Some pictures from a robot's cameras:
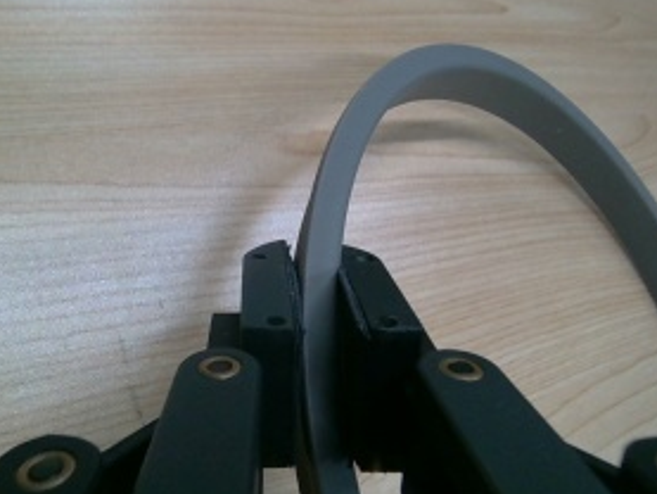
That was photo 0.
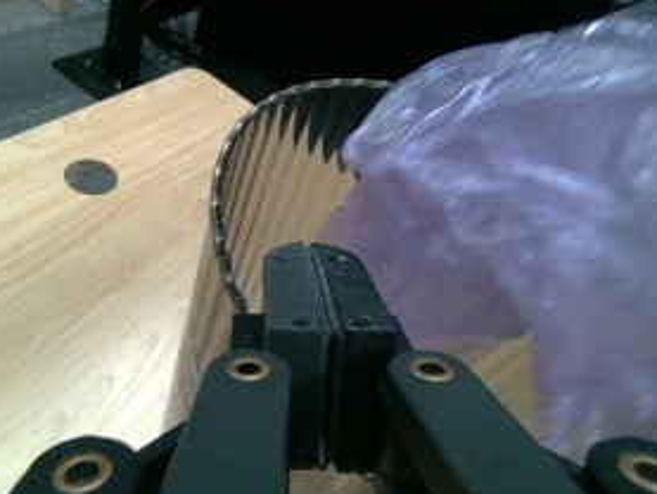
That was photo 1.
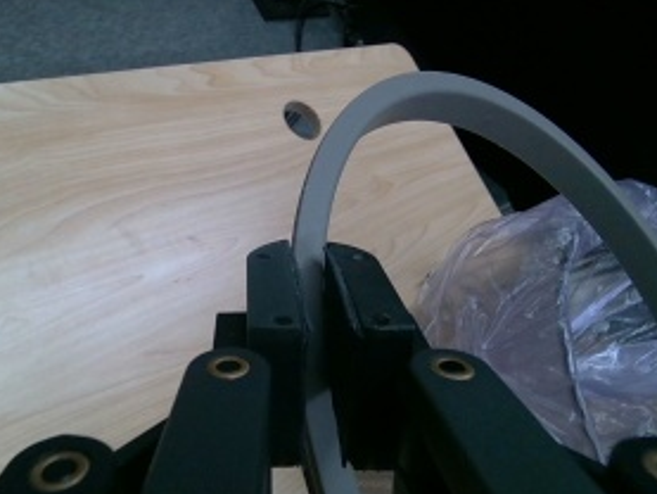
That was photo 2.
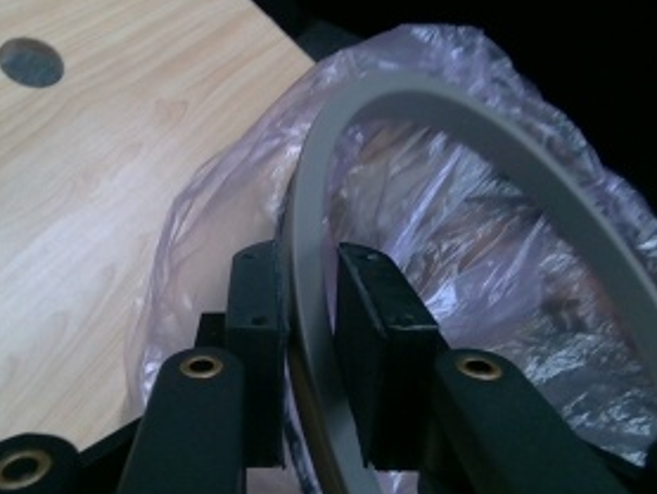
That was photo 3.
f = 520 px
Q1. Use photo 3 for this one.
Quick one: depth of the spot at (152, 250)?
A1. Roughly 15.0 inches from the viewpoint.

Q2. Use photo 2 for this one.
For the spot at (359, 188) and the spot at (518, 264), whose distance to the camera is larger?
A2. That's the spot at (359, 188).

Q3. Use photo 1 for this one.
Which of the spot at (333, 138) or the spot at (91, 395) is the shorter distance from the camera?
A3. Pretty sure it's the spot at (333, 138).

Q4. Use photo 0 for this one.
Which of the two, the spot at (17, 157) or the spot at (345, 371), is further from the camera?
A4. That would be the spot at (17, 157).

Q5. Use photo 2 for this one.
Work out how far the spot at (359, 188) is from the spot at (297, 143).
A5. ~3.4 inches

